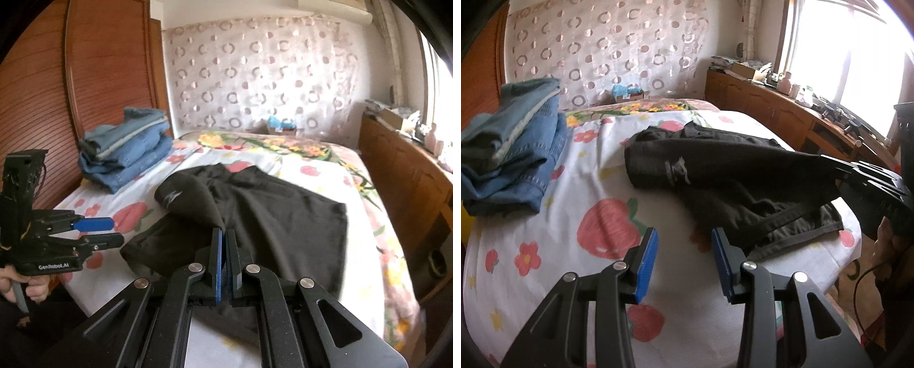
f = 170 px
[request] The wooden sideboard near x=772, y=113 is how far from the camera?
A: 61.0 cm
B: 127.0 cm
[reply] B
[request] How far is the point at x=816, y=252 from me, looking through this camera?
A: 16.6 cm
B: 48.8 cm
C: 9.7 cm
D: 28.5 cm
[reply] A
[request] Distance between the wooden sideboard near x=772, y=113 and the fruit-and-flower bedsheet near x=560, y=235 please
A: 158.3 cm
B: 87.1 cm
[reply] A
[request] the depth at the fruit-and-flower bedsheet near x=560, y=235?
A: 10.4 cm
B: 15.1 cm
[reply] B
